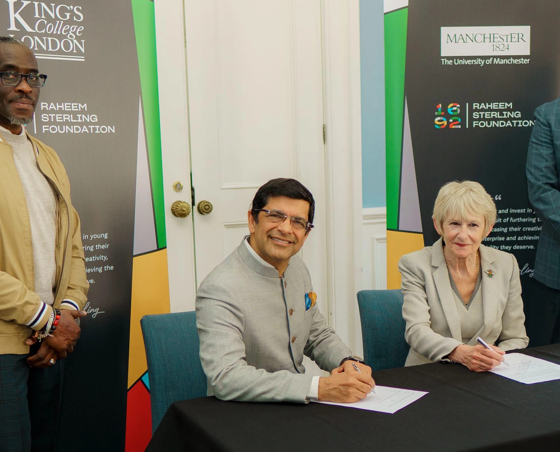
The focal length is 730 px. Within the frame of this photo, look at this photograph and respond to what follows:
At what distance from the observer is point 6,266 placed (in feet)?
6.59

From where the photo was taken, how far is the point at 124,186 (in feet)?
8.63

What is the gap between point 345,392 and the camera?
167 centimetres

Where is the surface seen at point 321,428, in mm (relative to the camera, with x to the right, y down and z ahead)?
(86, 426, 1514)

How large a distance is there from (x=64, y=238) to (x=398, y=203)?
1.75m

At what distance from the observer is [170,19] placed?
343 centimetres

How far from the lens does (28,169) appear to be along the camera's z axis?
2.12 metres

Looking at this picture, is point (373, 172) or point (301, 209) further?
point (373, 172)

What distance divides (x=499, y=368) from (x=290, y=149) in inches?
79.1

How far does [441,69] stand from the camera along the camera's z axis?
3.38 m

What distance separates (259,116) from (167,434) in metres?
2.17

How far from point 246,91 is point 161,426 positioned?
2.18m

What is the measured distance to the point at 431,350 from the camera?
2.13 m

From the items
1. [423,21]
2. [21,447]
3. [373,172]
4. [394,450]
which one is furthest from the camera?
[373,172]

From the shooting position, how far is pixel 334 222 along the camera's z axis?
3.77 metres

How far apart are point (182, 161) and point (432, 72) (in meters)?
1.22

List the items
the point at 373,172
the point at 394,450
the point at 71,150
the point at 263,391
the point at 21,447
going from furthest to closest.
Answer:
the point at 373,172, the point at 71,150, the point at 21,447, the point at 263,391, the point at 394,450

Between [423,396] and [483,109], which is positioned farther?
[483,109]

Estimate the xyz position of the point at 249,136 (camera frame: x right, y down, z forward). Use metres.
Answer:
(-0.14, -0.43, 3.63)

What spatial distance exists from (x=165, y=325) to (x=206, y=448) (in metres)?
0.79

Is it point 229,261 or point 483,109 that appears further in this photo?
point 483,109

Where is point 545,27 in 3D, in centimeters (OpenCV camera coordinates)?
(125, -94, 342)

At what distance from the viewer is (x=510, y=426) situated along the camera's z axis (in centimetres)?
150
